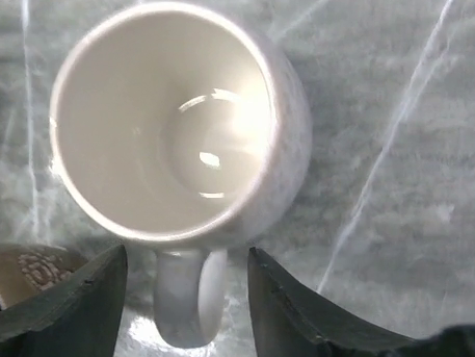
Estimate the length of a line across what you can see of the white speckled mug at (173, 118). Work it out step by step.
Real span ≈ 8.4 cm
Edges: (109, 19), (251, 238)
Apparent span = √((251 - 109)² + (238 - 19)²) = 261 px
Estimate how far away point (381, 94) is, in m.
0.192
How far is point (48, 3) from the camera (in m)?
0.236
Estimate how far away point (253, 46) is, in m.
0.121
